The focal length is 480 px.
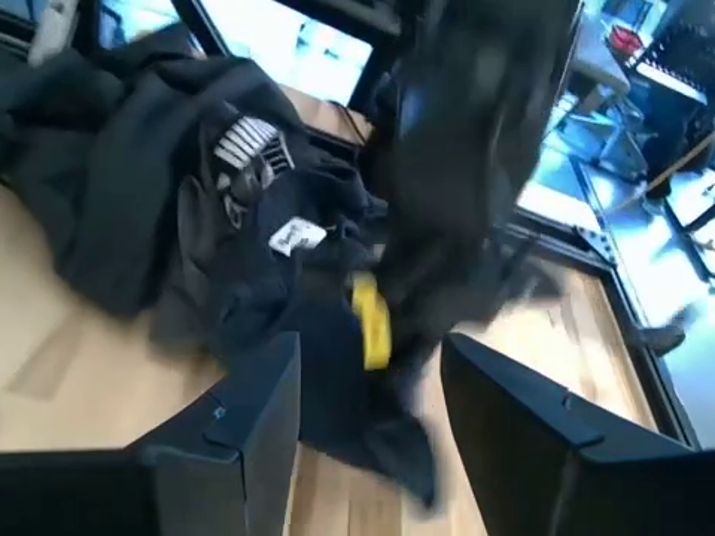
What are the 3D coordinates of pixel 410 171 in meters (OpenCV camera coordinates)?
(0.023, -0.042, 0.214)

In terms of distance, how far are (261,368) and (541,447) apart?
4.5cm

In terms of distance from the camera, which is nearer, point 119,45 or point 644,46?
point 119,45

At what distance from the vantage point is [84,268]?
1.187 ft

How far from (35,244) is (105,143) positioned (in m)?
0.111

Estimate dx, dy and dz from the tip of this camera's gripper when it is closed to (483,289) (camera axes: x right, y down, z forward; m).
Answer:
(0.060, -0.008, 0.144)

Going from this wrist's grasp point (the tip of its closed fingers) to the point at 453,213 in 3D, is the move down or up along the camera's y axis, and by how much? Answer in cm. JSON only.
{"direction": "up", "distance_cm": 4.3}

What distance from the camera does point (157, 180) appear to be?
362 millimetres

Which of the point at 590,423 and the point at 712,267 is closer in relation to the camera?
the point at 590,423

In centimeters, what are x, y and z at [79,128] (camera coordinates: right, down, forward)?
(-23.9, -12.0, 40.0)

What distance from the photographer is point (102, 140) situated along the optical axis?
1.209 feet

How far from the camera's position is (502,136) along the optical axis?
0.201 meters

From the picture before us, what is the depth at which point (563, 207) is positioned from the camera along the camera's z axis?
2.598 ft

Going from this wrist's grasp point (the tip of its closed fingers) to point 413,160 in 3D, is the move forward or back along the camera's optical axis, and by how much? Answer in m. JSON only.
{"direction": "forward", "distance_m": 0.102}

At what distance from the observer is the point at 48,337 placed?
35.0cm

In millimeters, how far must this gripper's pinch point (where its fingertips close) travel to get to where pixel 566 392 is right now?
42

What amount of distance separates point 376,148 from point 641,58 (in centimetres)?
224.6

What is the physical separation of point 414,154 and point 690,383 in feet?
8.667

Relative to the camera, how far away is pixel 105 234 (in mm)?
362

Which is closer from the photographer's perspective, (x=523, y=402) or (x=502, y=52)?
(x=523, y=402)

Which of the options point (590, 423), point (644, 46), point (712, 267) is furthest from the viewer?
point (712, 267)

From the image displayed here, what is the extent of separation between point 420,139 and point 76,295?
1.042 ft

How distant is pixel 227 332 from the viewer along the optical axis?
1.199 feet

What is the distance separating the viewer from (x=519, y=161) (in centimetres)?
20.6

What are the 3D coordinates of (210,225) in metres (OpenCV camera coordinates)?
(-0.114, -0.033, 0.369)

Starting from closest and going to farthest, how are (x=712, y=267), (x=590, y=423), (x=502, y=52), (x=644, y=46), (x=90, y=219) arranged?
(x=590, y=423)
(x=502, y=52)
(x=90, y=219)
(x=644, y=46)
(x=712, y=267)

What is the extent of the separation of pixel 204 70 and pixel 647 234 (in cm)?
328.8
